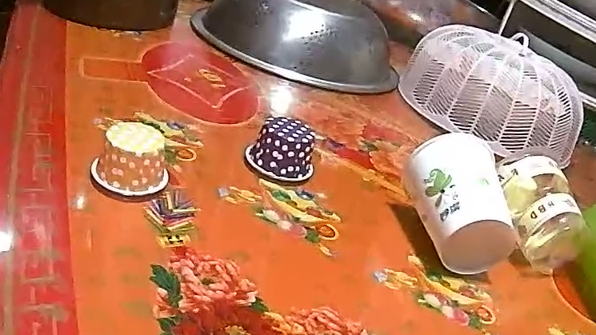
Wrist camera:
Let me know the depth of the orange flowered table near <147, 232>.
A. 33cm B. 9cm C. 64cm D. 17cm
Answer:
A.
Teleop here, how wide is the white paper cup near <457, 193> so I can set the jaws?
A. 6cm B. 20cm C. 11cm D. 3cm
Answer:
A.
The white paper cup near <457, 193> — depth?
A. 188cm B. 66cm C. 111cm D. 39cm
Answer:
D.
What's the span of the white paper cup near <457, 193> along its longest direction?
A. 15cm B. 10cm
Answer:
B.
